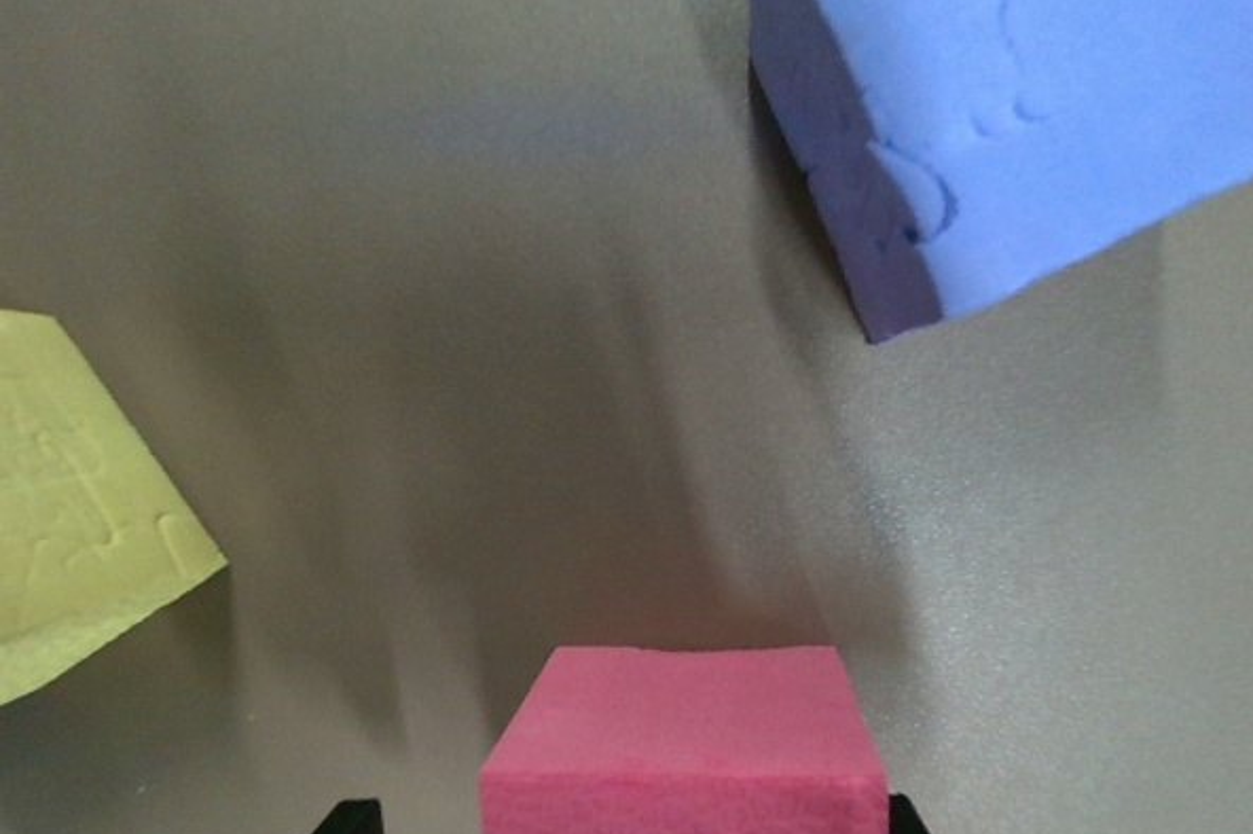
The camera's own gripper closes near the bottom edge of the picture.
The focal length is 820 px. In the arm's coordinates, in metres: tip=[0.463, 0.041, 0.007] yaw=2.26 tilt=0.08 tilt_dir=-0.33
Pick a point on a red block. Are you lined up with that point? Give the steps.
Red block: at (688, 826)
Where the gripper would land: (628, 807)
Error right in the picture ~ 0.014 m
Error up in the picture ~ 0.020 m (as if seen from straight overhead; perspective puts the point's pixel below the landing spot)
Picture right, in the arm's axes = (cos(yaw), sin(yaw)) = (cos(2.26), sin(2.26)) = (-0.636, 0.772)
Picture up, in the arm's axes = (-sin(yaw), cos(yaw)) = (-0.772, -0.636)
Move = error right * picture right + error up * picture up = 0.014 * (-0.636, 0.772) + 0.020 * (-0.772, -0.636) = (-0.024, -0.002) m
Target = tip + move = (0.463, 0.041) + (-0.024, -0.002) = (0.439, 0.039) m
Distance to move = sqrt((-0.024)**2 + (-0.002)**2) = 0.024 m
Lined up (within 0.02 m)? 0.024 >= 0.02, so no
